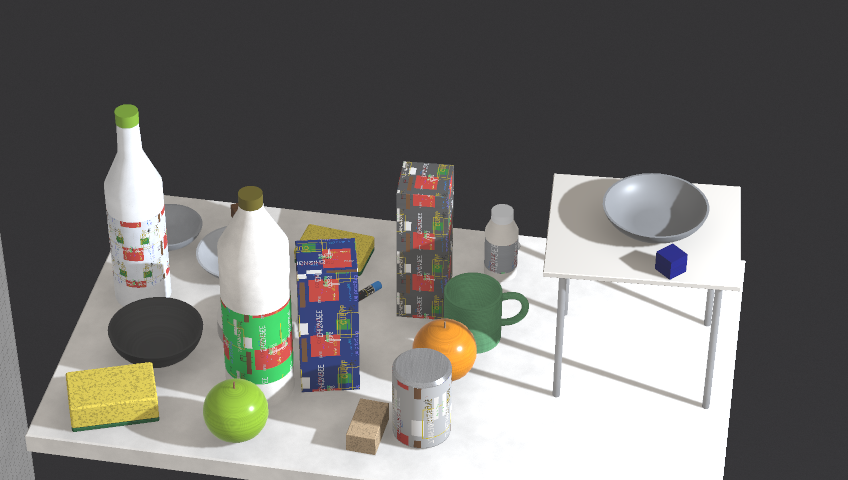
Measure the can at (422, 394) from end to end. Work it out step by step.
Real size ~ 12.6 cm
Endpoints: (422, 348), (422, 448)
Size in pixels = 448 - 348 = 100 px
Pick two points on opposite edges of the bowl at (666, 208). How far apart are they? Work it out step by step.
Real size ~ 13.0 cm
Endpoints: (604, 208), (708, 208)
Size in pixels = 708 - 604 = 104 px
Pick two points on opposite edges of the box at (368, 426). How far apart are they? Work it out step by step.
Real size ~ 4.4 cm
Endpoints: (351, 420), (383, 432)
Size in pixels = sqrt((383 - 351)**2 + (432 - 420)**2) = 34 px
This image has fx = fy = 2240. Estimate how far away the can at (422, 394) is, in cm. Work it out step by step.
Distance = focal length * real size / size in pixels = 2240 * 12.6 / 100 = 282.2 cm
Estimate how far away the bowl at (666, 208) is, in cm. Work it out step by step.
Distance = focal length * real size / size in pixels = 2240 * 13.0 / 104 = 280.0 cm
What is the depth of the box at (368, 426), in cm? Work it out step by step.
Distance = focal length * real size / size in pixels = 2240 * 4.4 / 34 = 289.9 cm
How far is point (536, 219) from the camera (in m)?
4.298
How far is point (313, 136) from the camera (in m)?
4.508
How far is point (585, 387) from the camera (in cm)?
290.4
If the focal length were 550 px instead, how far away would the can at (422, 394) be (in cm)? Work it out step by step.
Distance = focal length * real size / size in pixels = 550 * 12.6 / 100 = 69.3 cm
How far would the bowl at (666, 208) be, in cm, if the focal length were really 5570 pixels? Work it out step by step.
Distance = focal length * real size / size in pixels = 5570 * 13.0 / 104 = 696.2 cm
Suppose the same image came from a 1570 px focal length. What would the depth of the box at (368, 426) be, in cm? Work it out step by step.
Distance = focal length * real size / size in pixels = 1570 * 4.4 / 34 = 203.2 cm
